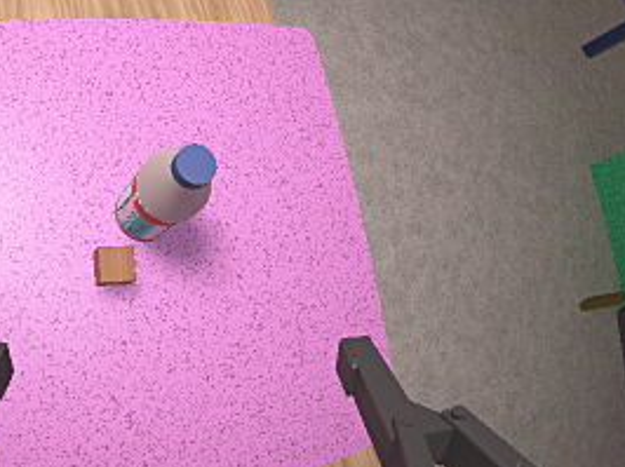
Please determine how far apart the cube at <113, 266> and the bottle at <165, 191> are. Tell me briefly. -> Somewhere around 4.1 inches.
Checking: how far is point <210, 111> from my camera right now? Tell me briefly. -> 20.8 inches from the camera.
For this photo, is the bottle at <165, 191> or the cube at <113, 266> closer to the camera? Answer in a sentence. -> The bottle is nearer.
point <438, 153> further than 100 inches from cam
Reply YES or NO. -> NO
From the camera, how far is point <123, 383>? Answer in a sentence. -> It's 16.9 inches away.
Please tell me the depth of point <586, 362> as seen from the camera. Tell me briefly. -> 79.9 inches.
What's the range from the camera to point <496, 414>? Tell me briefly. -> Maybe 65.1 inches.
What's the distance to point <31, 242> from the camera position? Tell me briefly. -> 16.0 inches from the camera.
